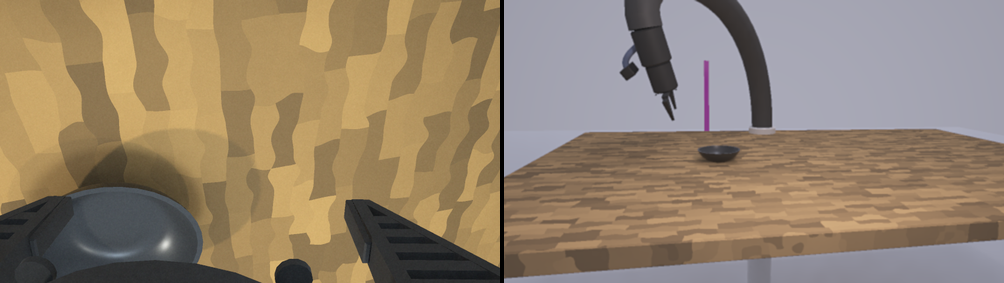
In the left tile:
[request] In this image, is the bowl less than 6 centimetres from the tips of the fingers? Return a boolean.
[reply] false
